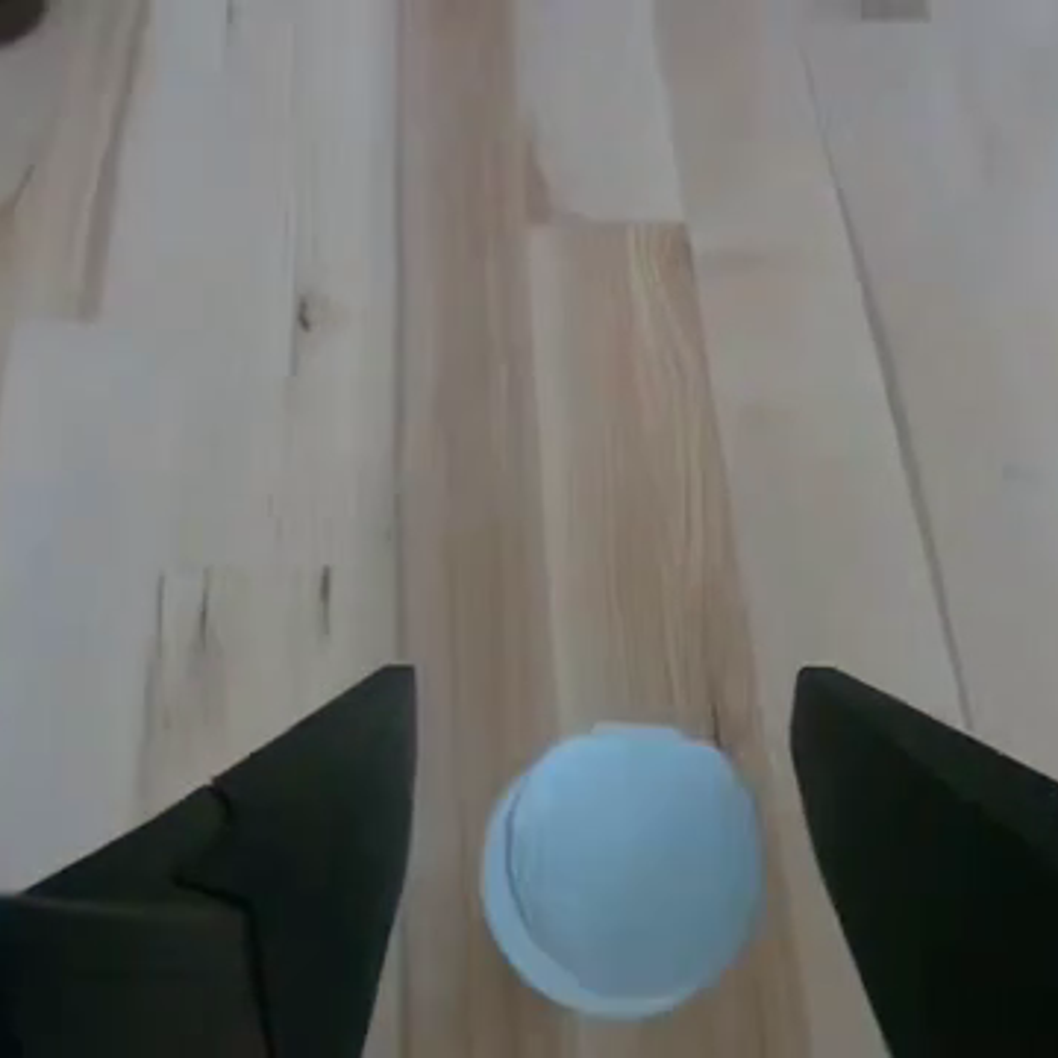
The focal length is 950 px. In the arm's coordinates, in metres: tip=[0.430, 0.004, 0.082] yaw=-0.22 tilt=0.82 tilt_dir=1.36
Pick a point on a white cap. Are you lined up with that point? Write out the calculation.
White cap: at (621, 865)
Going straight down, the gripper lands at: (596, 840)
Gap right in the image ≈ -0.002 m
Gap up in the image ≈ -0.020 m
Image right, in the arm's axes = (cos(yaw), sin(yaw)) = (cos(-0.22), sin(-0.22)) = (0.976, -0.218)
Image up, in the arm's axes = (-sin(yaw), cos(yaw)) = (0.218, 0.976)
Move = gap right × image right + gap up × image up = -0.002 × (0.976, -0.218) + (-0.020) × (0.218, 0.976) = (-0.006, -0.019) m
New position = tip + move = (0.430, 0.004) + (-0.006, -0.019) = (0.424, -0.015) m
Distance to move = √((-0.006)² + (-0.019)²) = 0.01992 m
Lined up (within 0.02 m)? 0.01992 < 0.02, so yes
